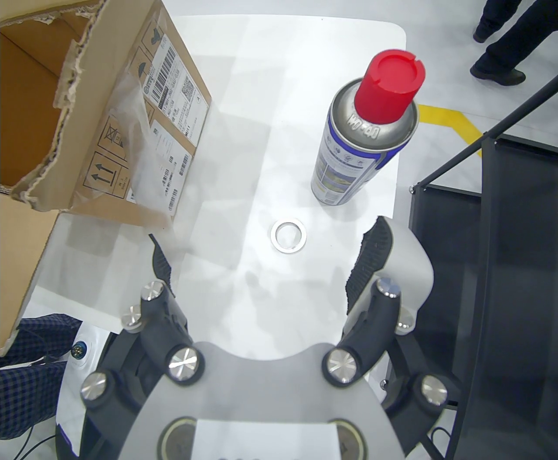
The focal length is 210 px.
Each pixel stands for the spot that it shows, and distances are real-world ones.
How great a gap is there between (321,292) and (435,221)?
2.352 feet

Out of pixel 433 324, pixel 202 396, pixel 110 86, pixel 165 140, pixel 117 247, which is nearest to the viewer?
pixel 202 396

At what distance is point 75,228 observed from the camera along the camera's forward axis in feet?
1.100

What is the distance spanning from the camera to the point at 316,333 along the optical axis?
272 millimetres

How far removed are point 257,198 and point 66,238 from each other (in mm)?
334

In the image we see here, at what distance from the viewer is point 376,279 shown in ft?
0.262

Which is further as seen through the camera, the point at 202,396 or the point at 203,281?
the point at 203,281

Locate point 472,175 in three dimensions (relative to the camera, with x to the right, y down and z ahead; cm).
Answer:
(82.2, -18.2, 78.8)

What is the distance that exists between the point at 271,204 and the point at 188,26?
41.3cm

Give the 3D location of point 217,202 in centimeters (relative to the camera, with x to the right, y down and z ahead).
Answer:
(-8.3, -2.7, 31.5)

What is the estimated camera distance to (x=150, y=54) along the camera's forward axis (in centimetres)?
20.9

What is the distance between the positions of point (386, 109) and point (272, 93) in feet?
0.879

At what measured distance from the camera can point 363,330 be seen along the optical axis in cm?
6.7

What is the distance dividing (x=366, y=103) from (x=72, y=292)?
1.529ft

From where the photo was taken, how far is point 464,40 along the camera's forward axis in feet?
3.098

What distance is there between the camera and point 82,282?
31.7 cm

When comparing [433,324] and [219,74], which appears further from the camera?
[433,324]

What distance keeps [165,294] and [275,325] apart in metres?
0.236

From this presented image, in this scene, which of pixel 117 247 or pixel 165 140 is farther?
pixel 117 247

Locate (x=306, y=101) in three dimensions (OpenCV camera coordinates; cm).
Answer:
(5.4, -18.8, 32.3)

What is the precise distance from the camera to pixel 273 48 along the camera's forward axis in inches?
13.82

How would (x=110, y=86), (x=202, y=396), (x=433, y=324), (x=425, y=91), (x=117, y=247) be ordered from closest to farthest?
(x=202, y=396)
(x=110, y=86)
(x=117, y=247)
(x=433, y=324)
(x=425, y=91)

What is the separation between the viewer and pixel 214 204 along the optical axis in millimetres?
315
